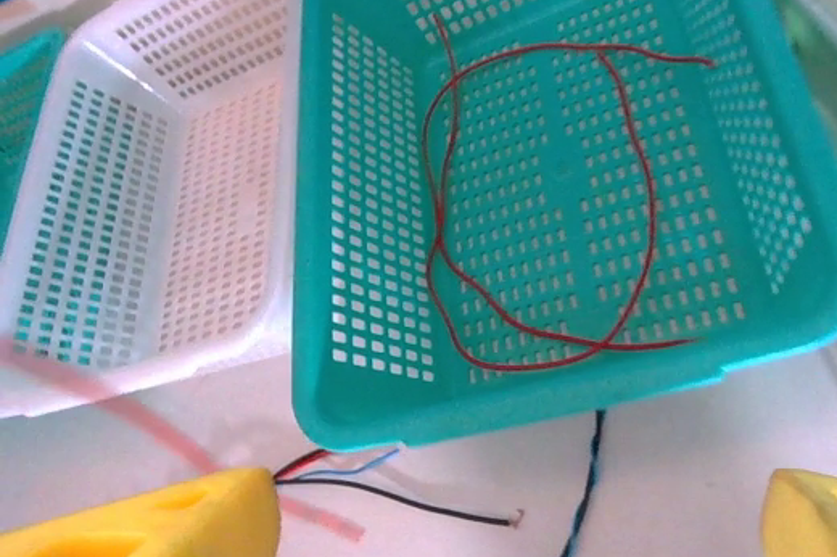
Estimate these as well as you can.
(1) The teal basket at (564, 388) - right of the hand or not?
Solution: Yes.
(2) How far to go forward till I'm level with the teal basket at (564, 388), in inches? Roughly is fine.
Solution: Around 5 in.
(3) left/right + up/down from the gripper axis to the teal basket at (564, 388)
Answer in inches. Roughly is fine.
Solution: 1 in to the right, then 3 in down.
